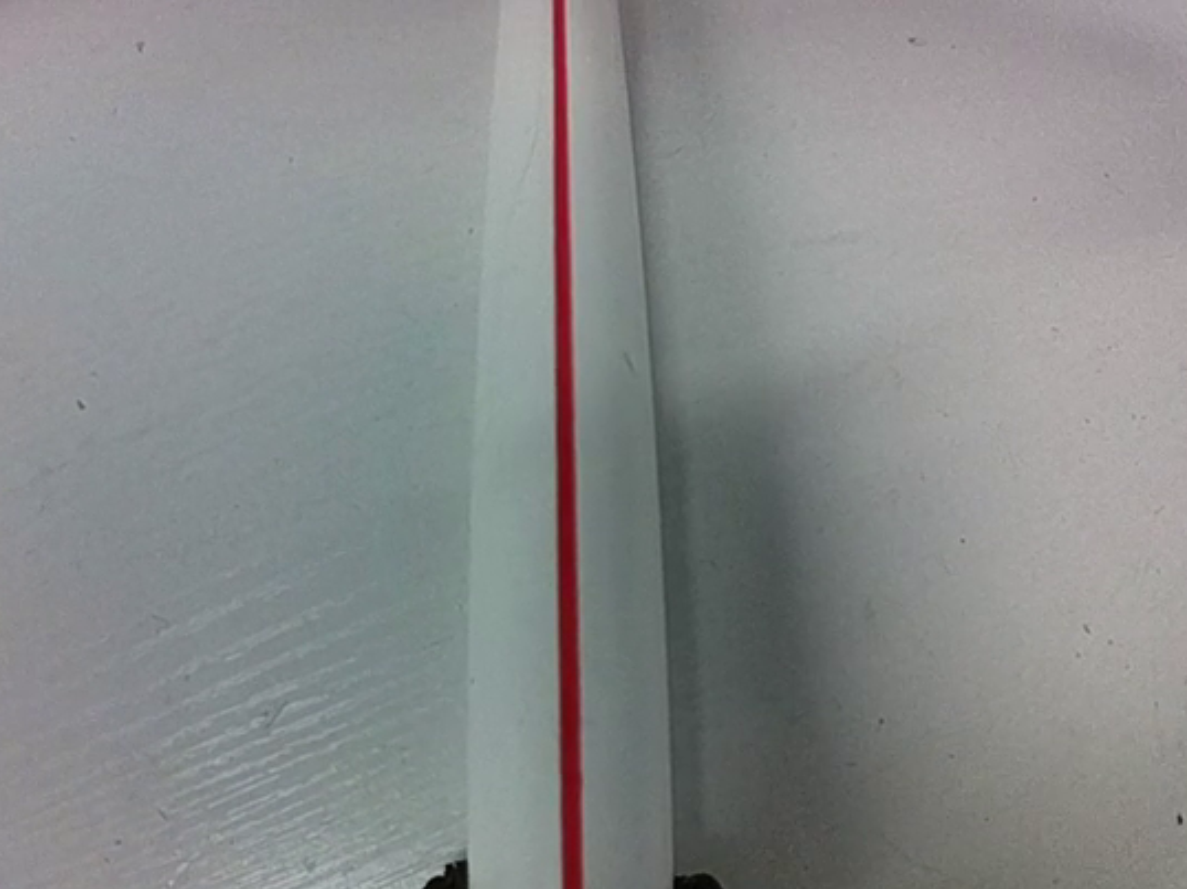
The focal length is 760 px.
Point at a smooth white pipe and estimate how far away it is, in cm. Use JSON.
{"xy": [568, 665], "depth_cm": 9.9}
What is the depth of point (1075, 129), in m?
0.15
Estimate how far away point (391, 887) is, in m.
0.10
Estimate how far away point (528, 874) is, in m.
0.09
